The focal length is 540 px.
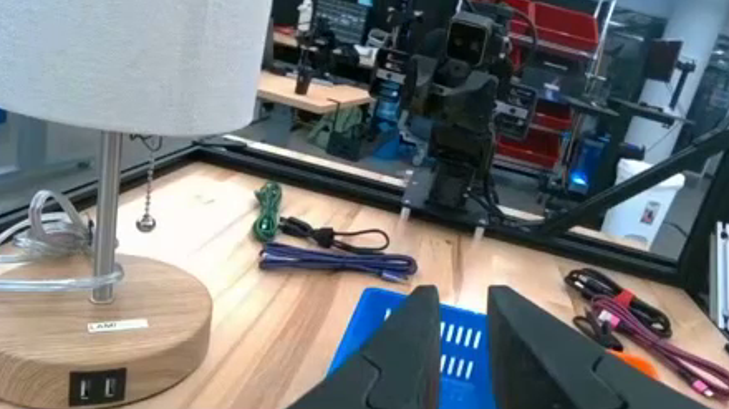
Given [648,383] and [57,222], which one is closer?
[648,383]

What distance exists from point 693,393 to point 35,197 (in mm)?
556

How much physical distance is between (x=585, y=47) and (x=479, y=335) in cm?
389.1

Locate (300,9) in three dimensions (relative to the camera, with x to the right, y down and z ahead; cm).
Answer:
(-50.5, -158.2, 445.8)

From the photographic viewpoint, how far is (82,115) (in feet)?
0.875

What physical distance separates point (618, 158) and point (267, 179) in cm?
312.9

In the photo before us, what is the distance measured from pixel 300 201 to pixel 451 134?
0.730 ft

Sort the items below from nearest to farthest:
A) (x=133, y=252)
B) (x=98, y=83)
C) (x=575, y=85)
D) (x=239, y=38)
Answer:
(x=98, y=83)
(x=239, y=38)
(x=133, y=252)
(x=575, y=85)

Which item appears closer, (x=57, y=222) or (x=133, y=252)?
(x=57, y=222)

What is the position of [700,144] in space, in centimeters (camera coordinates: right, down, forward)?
(45.7, -8.2, 68.9)

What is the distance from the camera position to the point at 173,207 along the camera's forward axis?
62.7cm

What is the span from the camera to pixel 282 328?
1.447 ft

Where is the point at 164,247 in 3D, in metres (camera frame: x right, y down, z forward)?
(-0.189, 0.042, 0.532)

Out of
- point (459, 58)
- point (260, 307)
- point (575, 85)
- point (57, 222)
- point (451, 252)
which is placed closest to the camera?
point (57, 222)

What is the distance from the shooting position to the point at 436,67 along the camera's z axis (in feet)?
1.914

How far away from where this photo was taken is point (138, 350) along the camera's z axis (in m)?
0.332

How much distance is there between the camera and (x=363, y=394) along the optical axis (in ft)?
0.205

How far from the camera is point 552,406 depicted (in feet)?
0.220

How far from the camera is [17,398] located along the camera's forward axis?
1.029 feet

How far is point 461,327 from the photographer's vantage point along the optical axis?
1.300 ft

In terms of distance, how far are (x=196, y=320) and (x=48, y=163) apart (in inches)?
117.34

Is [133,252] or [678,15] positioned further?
[678,15]

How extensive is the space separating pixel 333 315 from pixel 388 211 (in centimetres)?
31.3
